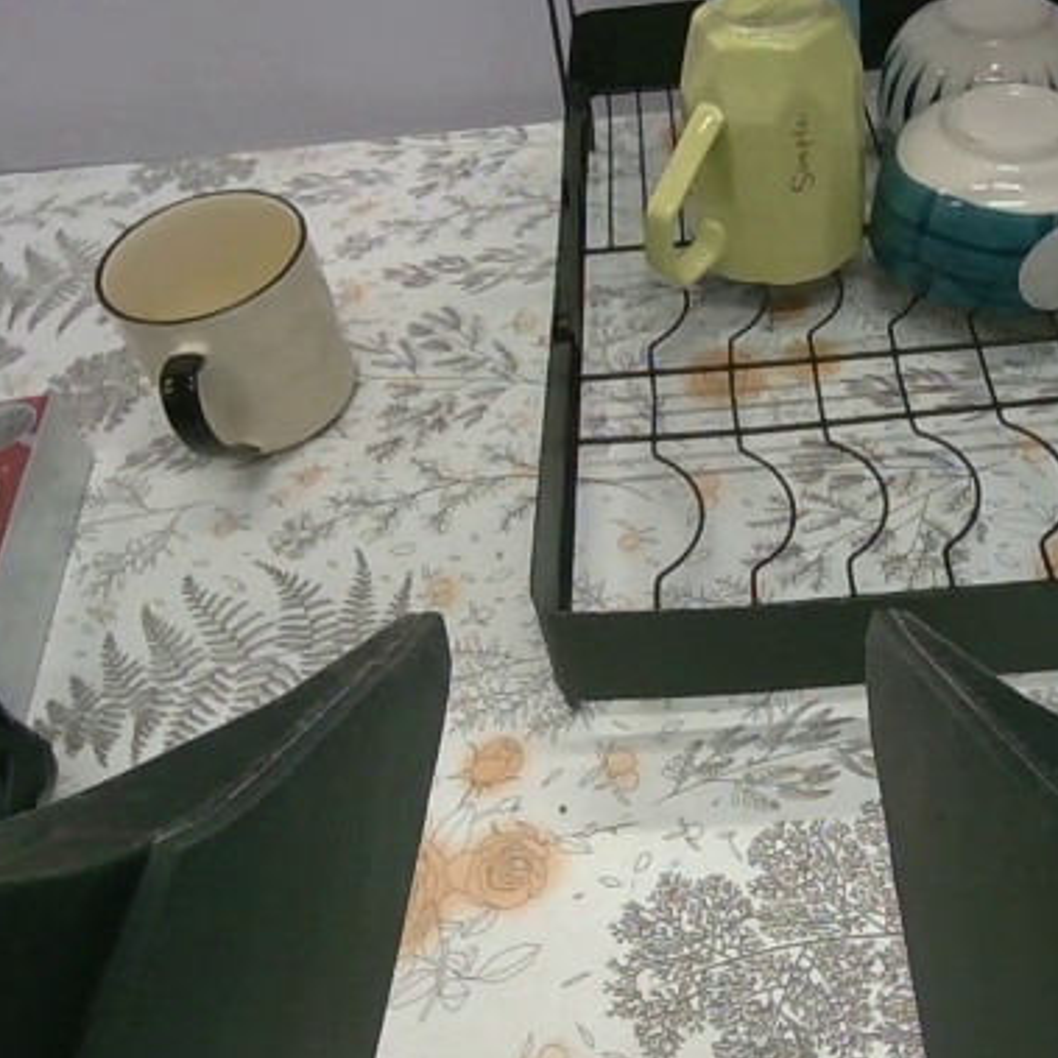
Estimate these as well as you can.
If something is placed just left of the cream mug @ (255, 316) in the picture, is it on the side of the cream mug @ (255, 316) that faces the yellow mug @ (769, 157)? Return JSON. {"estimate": "no"}
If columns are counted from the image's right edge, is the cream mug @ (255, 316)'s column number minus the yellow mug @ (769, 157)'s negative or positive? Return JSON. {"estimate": "positive"}
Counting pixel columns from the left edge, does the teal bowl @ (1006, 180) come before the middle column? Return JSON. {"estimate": "no"}
